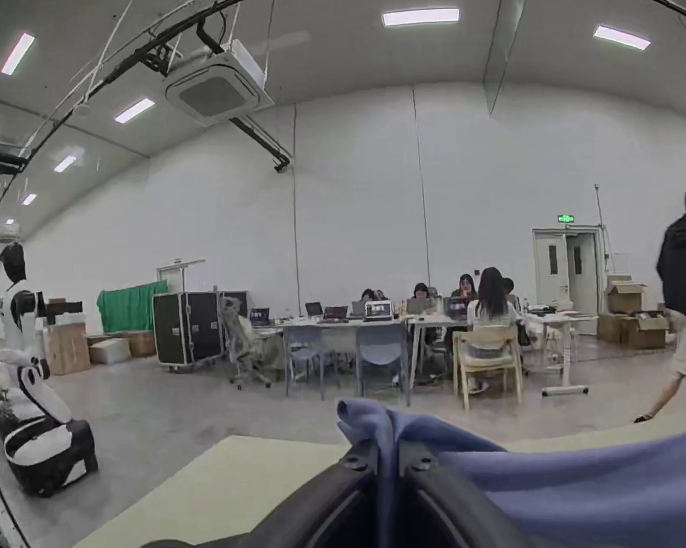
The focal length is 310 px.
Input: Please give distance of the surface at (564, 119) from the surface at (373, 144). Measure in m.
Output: The vector from the surface at (564, 119) to the surface at (373, 144) has a length of 4.167m.
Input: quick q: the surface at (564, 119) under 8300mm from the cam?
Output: Yes
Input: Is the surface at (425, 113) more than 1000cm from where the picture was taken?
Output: No
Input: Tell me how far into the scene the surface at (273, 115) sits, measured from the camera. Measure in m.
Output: From where the picture was taken, the surface at (273, 115) is about 6.626m away.
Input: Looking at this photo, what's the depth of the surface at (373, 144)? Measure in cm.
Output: The distance from the camera to the surface at (373, 144) is 596.4cm.
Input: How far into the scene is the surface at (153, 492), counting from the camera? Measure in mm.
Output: The distance from the camera to the surface at (153, 492) is 721mm.
